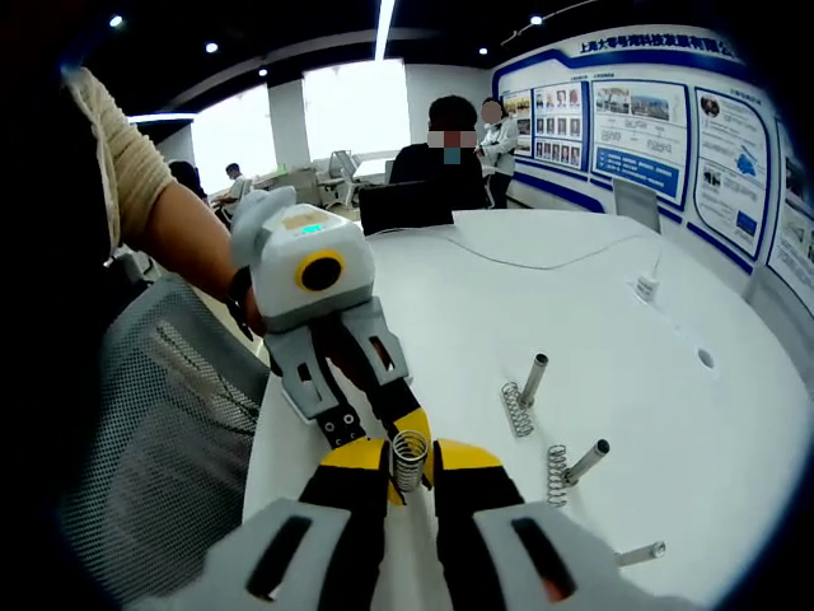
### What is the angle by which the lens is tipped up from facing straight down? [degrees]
55 degrees

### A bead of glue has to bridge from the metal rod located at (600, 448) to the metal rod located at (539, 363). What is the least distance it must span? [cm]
7 centimetres

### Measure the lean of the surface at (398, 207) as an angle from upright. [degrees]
8 degrees

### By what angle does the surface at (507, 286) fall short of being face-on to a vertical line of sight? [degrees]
0 degrees

